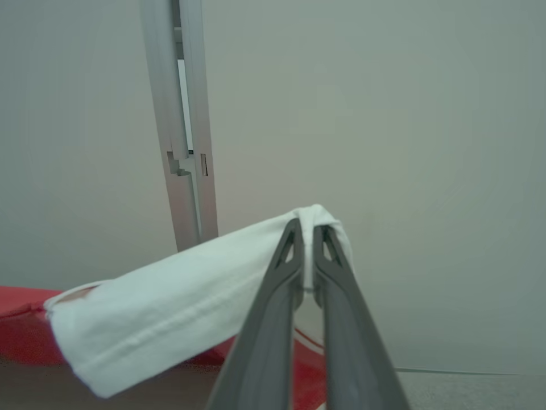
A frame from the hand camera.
Say which is nearer to the lens: pixel (184, 201) or pixel (392, 154).
Answer: Pixel (392, 154).
Say which is nearer to the lens: pixel (489, 335) or pixel (537, 187).
Answer: Pixel (537, 187).
Say which is nearer to the lens: pixel (272, 51) or pixel (109, 232).
Answer: Pixel (272, 51).
Find the depth of pixel (243, 175).
Answer: 445 mm.
distance from pixel (537, 187) to pixel (184, 201)?
Answer: 553 mm.
